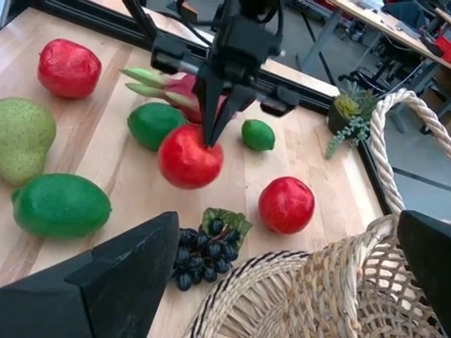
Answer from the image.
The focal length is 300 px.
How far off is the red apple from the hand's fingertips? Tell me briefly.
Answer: 257 millimetres away.
